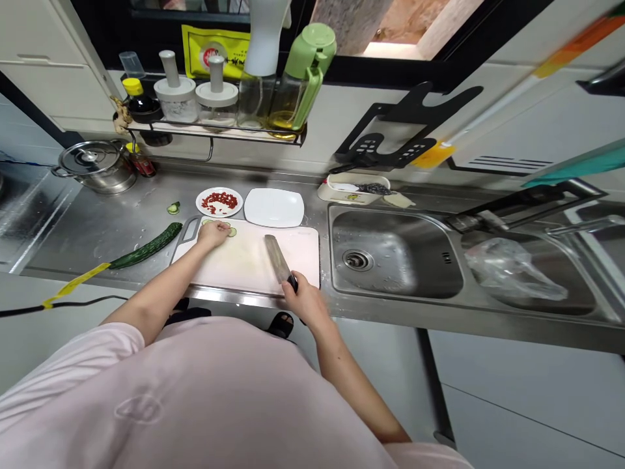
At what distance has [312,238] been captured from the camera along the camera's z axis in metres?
0.647

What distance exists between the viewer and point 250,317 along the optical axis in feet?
3.960

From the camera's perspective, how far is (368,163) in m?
0.605

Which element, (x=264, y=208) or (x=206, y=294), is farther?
(x=264, y=208)

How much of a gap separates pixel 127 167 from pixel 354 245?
2.933 ft

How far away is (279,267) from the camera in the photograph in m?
0.511

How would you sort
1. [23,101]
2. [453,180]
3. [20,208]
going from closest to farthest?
[23,101] < [20,208] < [453,180]

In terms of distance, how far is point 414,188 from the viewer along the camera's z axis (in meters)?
0.860

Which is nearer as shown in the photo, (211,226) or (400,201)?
(211,226)

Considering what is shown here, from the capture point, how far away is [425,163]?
2.209ft

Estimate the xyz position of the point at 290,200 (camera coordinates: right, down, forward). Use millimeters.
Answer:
(-63, -139, 652)

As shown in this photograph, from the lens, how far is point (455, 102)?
0.509m

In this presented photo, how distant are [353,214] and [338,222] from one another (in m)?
0.152

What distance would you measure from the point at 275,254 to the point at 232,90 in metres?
0.450

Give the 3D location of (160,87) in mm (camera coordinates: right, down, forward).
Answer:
(-255, -352, 290)

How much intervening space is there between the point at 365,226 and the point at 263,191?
19.74 inches

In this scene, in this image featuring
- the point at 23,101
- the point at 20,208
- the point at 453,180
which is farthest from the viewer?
the point at 453,180

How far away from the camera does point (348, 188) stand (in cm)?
68.3

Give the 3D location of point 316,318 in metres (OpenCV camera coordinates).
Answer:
(0.003, 0.194, 0.398)

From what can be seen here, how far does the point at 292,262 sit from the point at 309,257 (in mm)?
51

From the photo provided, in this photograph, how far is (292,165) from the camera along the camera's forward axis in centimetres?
67.9

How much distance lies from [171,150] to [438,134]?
0.673m

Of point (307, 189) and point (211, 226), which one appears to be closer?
point (211, 226)
